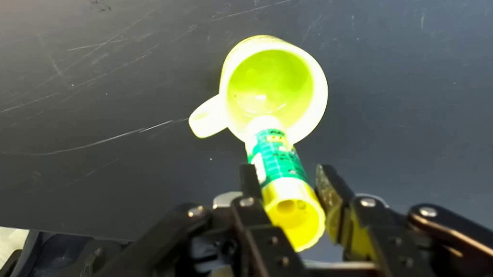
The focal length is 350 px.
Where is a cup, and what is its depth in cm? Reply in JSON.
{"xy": [273, 84], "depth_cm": 36.6}
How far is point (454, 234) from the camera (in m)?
0.11
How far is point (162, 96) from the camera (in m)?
0.38
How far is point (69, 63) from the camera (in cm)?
36.1
